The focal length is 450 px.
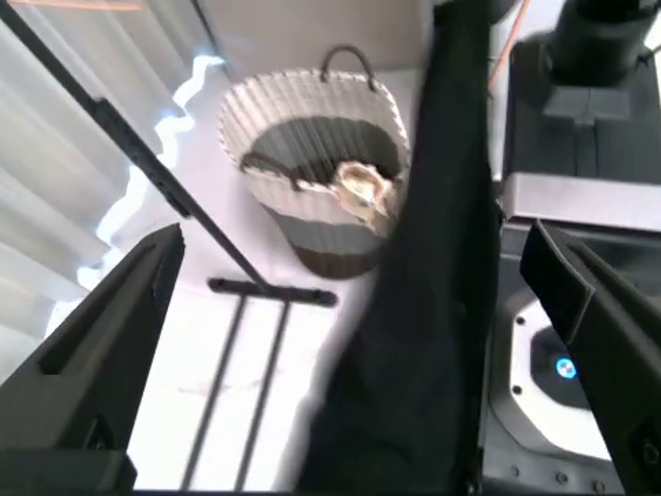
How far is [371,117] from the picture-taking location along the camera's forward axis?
3.496ft

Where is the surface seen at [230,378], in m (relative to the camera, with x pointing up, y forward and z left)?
(-0.354, 1.203, 0.271)

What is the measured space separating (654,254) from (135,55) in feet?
5.681

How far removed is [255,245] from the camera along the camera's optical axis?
55.35 inches

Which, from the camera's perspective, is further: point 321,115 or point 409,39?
point 409,39

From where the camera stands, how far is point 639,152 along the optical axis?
1.466 feet

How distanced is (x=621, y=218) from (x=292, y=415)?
91.2 cm

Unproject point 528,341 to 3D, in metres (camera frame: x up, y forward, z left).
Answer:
(-0.080, 0.387, -0.170)

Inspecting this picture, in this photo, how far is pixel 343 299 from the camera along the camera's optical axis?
1248mm

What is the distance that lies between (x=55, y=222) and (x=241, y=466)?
93.3 cm

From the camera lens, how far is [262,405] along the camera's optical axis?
1.147 meters

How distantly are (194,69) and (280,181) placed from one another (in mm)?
1336

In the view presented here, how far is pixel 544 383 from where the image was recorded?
37.2 centimetres

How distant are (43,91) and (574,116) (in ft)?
4.795

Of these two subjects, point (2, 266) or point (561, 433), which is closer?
point (561, 433)

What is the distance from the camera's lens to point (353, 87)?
1016mm

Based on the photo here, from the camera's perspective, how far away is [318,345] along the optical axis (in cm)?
119.5

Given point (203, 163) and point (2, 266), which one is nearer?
point (2, 266)

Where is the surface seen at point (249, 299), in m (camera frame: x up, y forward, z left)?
(-0.153, 1.312, 0.237)

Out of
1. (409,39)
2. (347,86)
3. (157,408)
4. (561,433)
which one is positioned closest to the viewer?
(561,433)

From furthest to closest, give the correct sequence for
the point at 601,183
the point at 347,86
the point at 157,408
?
the point at 157,408 > the point at 347,86 > the point at 601,183

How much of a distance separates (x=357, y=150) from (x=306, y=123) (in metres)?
0.158

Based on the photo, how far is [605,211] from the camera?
42.1cm
